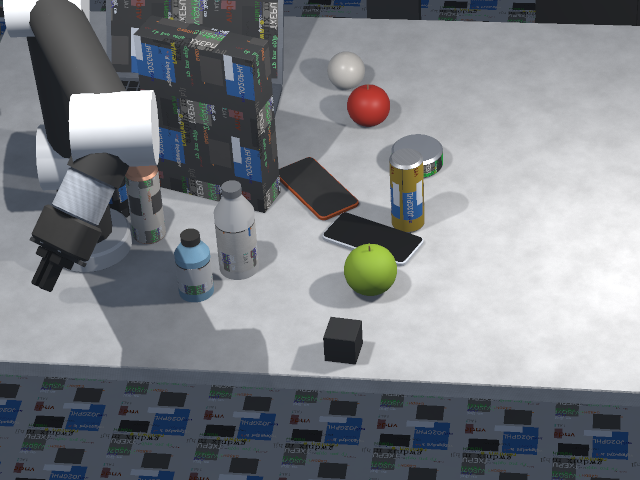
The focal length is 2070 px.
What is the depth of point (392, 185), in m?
3.247
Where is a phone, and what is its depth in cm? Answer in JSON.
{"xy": [372, 232], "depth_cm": 328.8}
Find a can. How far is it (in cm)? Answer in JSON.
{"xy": [145, 204], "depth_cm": 325.1}
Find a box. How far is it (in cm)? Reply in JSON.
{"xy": [211, 109], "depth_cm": 326.3}
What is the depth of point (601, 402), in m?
3.007
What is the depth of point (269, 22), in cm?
359.1
